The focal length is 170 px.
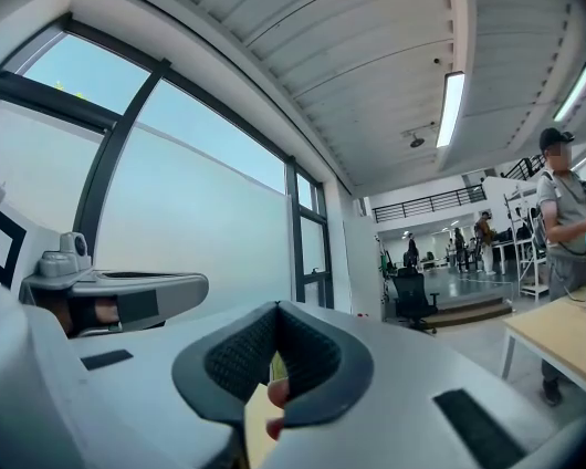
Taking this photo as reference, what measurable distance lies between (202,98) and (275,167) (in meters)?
1.057

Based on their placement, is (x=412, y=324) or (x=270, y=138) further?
(x=412, y=324)

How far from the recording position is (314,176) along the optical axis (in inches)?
101.77

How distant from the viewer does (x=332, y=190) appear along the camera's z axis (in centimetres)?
268.5

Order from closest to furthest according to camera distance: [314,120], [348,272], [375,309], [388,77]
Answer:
1. [388,77]
2. [314,120]
3. [375,309]
4. [348,272]

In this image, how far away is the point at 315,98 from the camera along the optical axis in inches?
57.53

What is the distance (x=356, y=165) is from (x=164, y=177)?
9.574ft

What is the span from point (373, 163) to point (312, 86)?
1882 millimetres

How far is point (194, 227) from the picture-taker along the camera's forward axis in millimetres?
931

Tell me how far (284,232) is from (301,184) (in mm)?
980

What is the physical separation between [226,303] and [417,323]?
252.6 cm

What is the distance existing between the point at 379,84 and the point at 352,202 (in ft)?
8.004

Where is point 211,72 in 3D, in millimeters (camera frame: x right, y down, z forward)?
(-593, -1209, 833)

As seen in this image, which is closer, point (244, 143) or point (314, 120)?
point (244, 143)

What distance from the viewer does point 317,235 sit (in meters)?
2.423

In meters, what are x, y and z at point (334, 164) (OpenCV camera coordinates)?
(0.663, -1.089, 2.456)

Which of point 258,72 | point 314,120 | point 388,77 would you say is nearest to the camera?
point 258,72

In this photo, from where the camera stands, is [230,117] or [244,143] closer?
[230,117]

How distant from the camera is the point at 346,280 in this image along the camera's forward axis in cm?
232.0

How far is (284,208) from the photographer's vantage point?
1841 millimetres

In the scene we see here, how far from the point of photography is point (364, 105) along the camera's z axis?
1.530 m

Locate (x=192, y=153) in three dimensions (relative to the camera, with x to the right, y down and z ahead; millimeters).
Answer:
(-686, -553, 953)

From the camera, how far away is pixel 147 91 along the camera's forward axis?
0.559 meters
